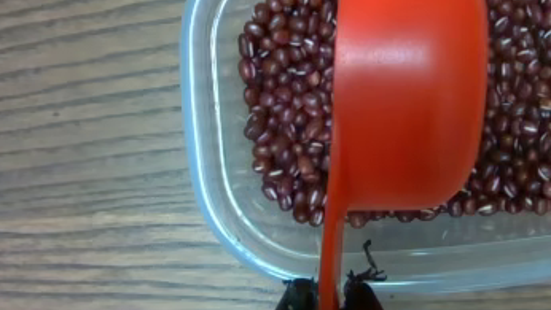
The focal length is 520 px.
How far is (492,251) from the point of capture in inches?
5.90

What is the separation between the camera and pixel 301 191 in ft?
0.618

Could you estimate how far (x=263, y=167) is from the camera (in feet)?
0.608

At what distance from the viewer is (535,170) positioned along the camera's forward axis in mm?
177

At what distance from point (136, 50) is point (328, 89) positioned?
0.097m

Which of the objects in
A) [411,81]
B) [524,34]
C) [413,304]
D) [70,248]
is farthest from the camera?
[70,248]

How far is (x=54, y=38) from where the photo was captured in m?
0.240

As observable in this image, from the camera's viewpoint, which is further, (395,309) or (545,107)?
(395,309)

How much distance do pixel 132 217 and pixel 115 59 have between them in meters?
0.070

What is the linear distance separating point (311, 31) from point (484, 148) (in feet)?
0.257

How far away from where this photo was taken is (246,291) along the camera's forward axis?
0.232 metres

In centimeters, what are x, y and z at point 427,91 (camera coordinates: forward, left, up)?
(9.0, -2.7, 1.1)

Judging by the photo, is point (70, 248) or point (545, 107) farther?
point (70, 248)

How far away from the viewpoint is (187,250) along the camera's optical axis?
235 millimetres

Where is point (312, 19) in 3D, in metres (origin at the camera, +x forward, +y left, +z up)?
(0.184, -0.014, 0.049)

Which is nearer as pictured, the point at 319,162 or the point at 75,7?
the point at 319,162

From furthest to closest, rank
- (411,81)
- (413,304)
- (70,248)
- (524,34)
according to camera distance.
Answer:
(70,248) → (413,304) → (524,34) → (411,81)

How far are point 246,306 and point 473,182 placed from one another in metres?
0.111

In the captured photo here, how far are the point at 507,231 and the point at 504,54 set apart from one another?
2.57 inches

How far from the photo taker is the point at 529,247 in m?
0.149

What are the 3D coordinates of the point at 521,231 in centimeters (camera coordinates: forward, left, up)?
(18.3, -9.1, -2.9)

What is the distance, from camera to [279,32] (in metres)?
0.181

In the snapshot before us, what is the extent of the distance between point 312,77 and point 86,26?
0.113 metres
